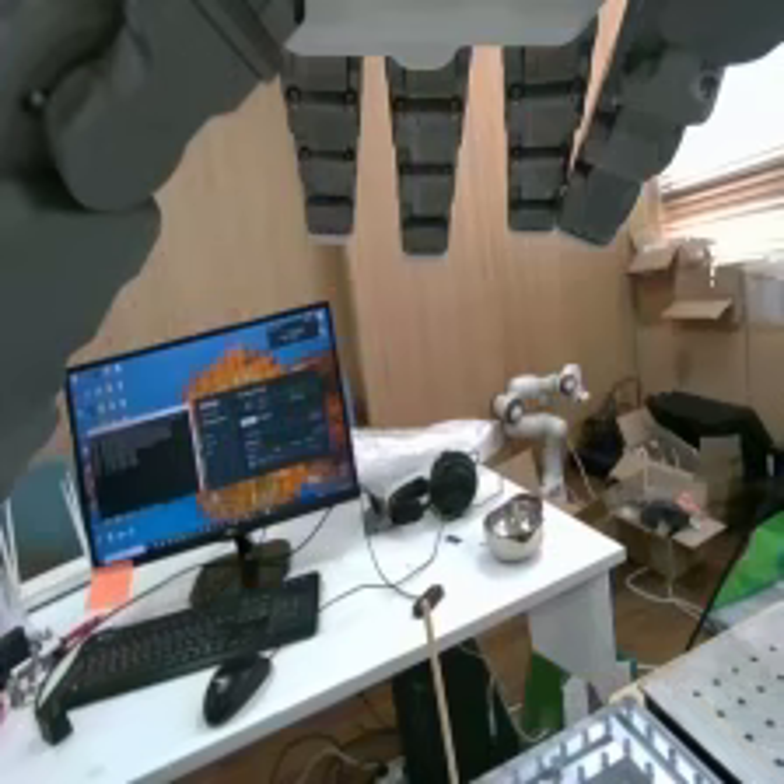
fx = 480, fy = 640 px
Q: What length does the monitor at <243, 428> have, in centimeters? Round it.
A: around 55 cm
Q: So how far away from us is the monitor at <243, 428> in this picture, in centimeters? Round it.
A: around 100 cm
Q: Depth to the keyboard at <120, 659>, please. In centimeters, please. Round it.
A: around 82 cm
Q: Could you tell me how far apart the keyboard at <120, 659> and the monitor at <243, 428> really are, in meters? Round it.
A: around 0.38 m
